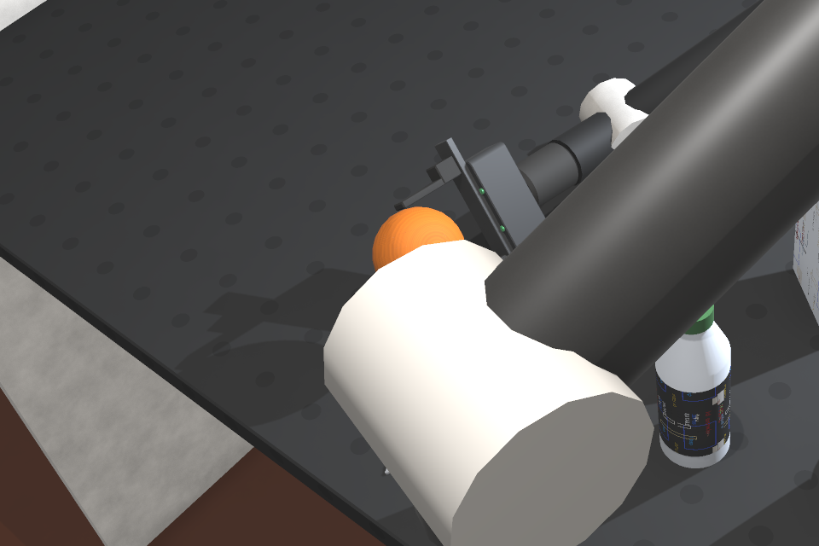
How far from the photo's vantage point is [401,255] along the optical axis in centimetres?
95.9

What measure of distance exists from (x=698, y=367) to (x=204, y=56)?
2.496 feet

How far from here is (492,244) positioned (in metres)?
1.030

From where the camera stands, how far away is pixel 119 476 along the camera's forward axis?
2.013 m

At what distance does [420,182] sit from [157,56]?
1.313 ft

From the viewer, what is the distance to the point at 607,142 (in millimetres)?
1053

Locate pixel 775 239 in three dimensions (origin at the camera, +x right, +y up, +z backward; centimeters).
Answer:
(15.5, 1.4, -53.9)

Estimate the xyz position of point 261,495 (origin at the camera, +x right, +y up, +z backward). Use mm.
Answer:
(-251, -377, -2164)

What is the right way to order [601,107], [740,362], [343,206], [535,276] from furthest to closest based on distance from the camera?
1. [343,206]
2. [601,107]
3. [740,362]
4. [535,276]

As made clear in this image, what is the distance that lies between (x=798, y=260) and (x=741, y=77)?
550 mm

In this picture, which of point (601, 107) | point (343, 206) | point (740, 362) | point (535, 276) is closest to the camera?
point (535, 276)

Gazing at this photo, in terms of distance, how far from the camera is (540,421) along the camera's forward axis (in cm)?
48.6

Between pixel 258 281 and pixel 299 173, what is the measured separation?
0.469 ft

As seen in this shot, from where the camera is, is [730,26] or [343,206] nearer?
[730,26]

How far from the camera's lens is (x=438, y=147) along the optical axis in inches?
40.18

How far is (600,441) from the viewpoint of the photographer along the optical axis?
0.517m

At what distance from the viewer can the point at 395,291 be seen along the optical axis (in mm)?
544

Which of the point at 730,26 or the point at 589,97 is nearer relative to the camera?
the point at 730,26

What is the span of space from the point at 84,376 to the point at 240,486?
42.4 cm

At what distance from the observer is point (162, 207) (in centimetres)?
125.4

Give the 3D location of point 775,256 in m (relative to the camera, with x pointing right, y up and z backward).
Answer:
(0.307, 0.014, -1.071)

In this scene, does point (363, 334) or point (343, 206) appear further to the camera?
point (343, 206)

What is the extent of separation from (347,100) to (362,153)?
88mm
